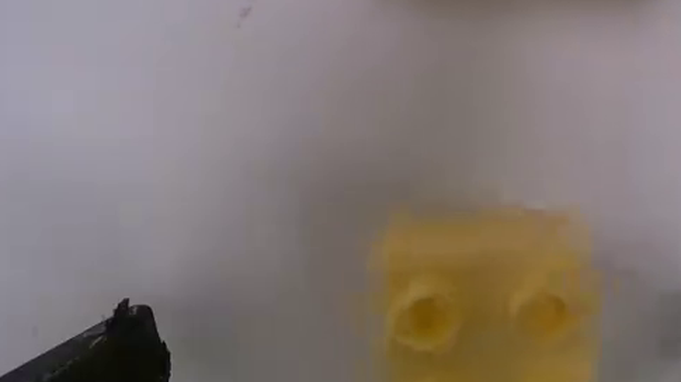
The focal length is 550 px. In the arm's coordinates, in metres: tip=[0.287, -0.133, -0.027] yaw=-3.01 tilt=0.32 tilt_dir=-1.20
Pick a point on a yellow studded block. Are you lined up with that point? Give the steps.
Yellow studded block: pixel (490, 337)
Where the gripper would land: (426, 339)
Gap right in the picture ≈ 0.011 m
Gap up in the picture ≈ 0.006 m
Picture right, in the arm's axes = (cos(yaw), sin(yaw)) = (cos(-3.01), sin(-3.01)) = (-0.991, -0.131)
Picture up, in the arm's axes = (-sin(yaw), cos(yaw)) = (0.131, -0.991)
Move = gap right × picture right + gap up × picture up = 0.011 × (-0.991, -0.131) + 0.006 × (0.131, -0.991) = (-0.010, -0.007) m
New position = tip + move = (0.287, -0.133) + (-0.010, -0.007) = (0.277, -0.140) m
Length of the move = √((-0.010)² + (-0.007)²) = 0.012 m
Lined up (within 0.02 m)? 0.012 < 0.02, so yes
